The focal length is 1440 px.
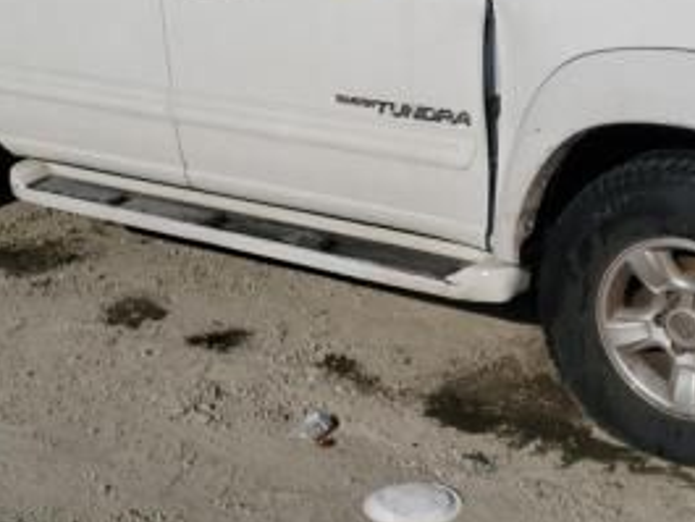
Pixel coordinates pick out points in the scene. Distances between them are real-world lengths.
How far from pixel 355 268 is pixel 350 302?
0.93 metres

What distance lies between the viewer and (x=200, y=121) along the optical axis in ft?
15.2

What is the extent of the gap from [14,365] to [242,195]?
96cm

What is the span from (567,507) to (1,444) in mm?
1671

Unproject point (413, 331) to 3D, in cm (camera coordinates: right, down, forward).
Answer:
(23, 24, 496)

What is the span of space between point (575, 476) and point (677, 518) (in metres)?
0.33

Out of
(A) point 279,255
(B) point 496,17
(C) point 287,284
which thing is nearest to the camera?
(B) point 496,17

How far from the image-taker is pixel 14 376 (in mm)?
4782

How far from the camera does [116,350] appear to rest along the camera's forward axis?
494 cm

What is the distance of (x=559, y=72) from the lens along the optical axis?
3722 mm

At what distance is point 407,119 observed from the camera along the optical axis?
161 inches

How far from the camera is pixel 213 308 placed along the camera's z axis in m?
5.26

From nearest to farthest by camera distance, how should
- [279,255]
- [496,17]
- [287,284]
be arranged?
[496,17] → [279,255] → [287,284]

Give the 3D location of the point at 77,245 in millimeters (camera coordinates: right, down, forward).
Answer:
(-1126, -70, 6082)

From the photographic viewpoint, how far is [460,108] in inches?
156

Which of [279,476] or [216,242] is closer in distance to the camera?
[279,476]

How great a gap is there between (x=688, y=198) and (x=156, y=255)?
279 centimetres

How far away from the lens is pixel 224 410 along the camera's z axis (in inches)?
175

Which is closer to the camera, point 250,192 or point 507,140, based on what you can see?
point 507,140

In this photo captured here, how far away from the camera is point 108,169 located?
16.7ft

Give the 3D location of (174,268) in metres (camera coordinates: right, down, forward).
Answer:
(-0.68, 0.03, 5.69)

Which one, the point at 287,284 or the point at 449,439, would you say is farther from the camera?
the point at 287,284

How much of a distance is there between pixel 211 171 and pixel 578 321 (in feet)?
4.57
